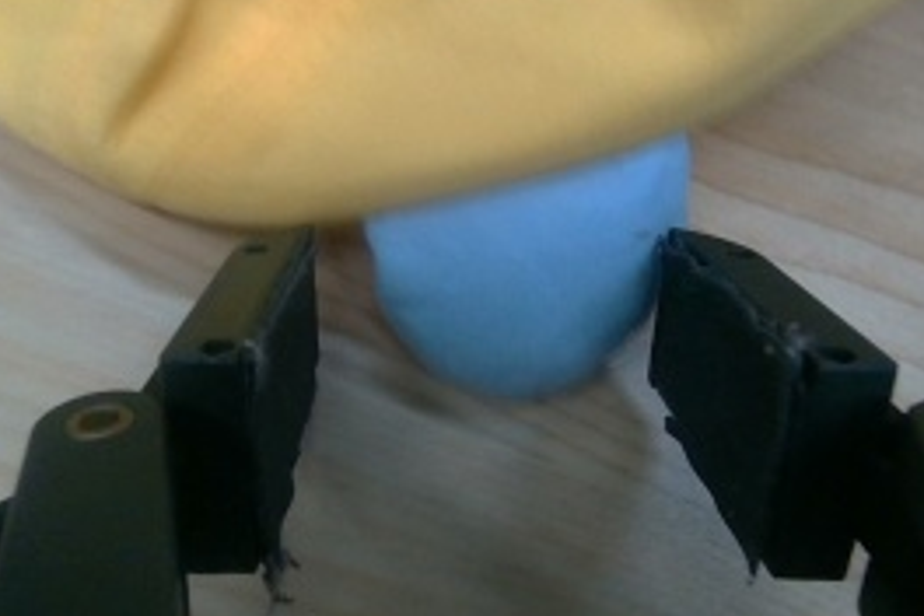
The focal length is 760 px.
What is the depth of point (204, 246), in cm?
11.9
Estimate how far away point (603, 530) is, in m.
0.106
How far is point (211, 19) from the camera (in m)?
0.103
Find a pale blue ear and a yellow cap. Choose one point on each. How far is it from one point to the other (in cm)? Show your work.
Pale blue ear: at (519, 264), depth ≈ 10.3 cm
Yellow cap: at (313, 26), depth ≈ 10.1 cm
Offset in the image plane ≈ 4.2 cm
Depth offset = 10.3 − 10.1 = 0.2 cm
Total distance = √(offset in the image plane² + depth offset²) = √(4.2² + 0.2²) = 4.2 cm
